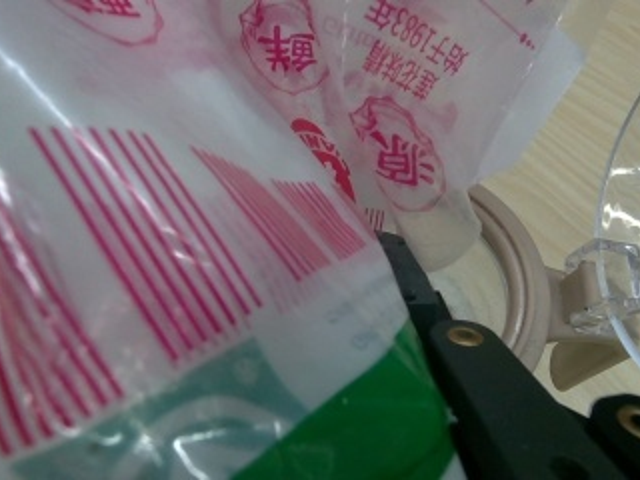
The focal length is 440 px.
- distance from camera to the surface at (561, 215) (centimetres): 22.5
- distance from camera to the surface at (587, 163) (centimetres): 24.0
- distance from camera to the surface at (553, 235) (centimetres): 21.9
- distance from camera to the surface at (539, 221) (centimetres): 22.3
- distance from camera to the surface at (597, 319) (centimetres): 9.9
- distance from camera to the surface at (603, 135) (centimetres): 24.9
